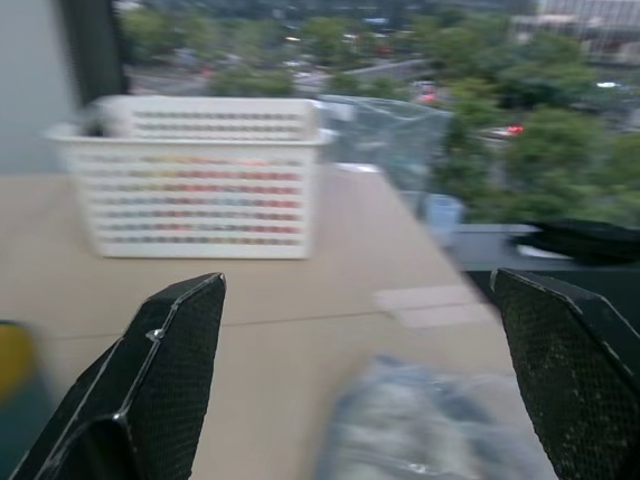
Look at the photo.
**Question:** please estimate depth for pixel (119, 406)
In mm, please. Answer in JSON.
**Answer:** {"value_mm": 57}

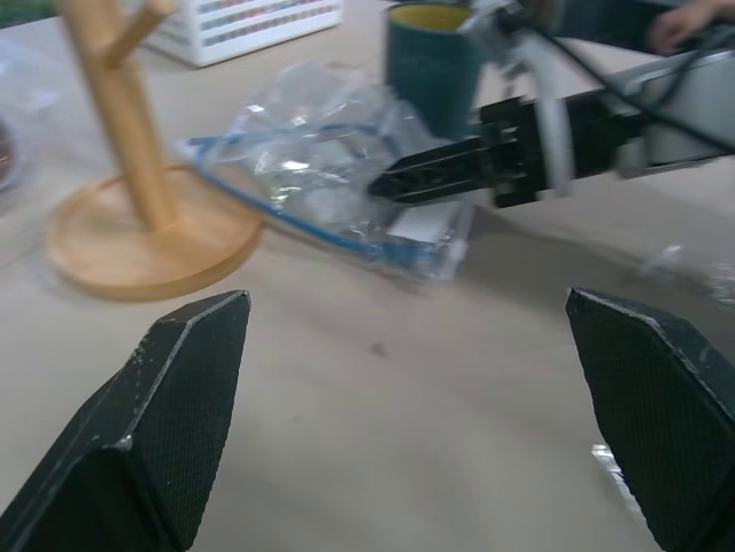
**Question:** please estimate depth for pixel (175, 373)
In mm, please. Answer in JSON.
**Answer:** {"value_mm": 65}

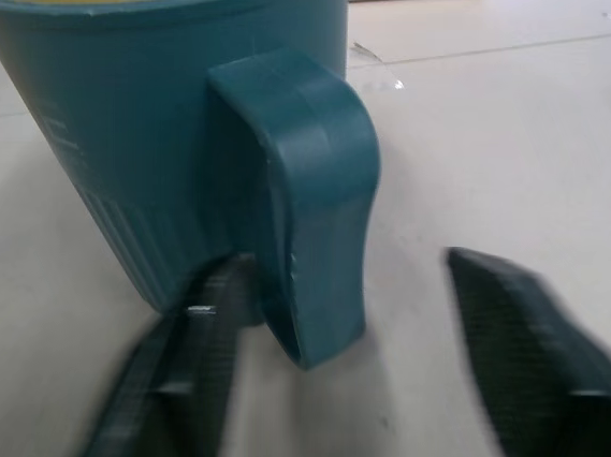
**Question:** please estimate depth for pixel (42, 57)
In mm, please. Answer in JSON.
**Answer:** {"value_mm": 73}

